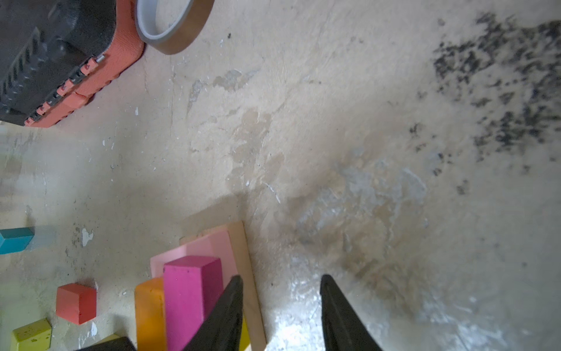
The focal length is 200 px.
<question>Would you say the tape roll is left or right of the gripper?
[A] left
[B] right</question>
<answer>A</answer>
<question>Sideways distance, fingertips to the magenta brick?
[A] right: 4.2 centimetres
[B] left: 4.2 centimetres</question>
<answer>B</answer>
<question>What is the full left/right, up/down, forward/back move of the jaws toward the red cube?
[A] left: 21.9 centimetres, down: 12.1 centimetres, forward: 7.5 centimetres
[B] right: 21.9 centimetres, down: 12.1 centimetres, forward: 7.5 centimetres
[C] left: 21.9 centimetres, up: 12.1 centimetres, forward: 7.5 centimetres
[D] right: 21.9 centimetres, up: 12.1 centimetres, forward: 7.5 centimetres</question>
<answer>A</answer>
